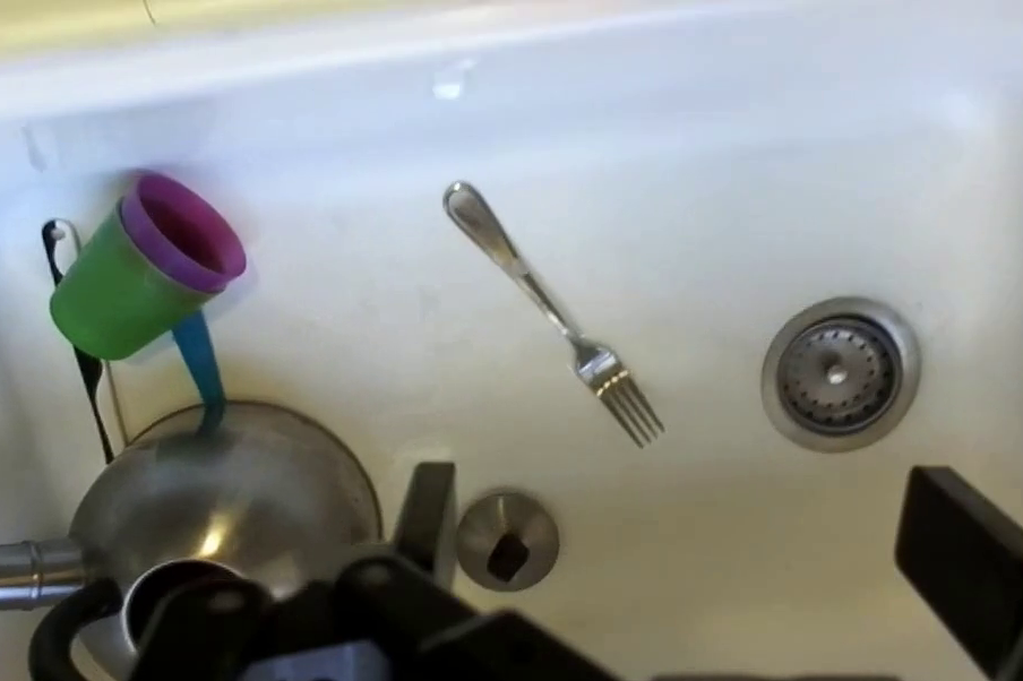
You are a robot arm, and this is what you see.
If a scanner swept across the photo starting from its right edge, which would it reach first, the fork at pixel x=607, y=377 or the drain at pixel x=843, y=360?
the drain
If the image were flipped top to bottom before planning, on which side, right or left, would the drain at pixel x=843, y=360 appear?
right
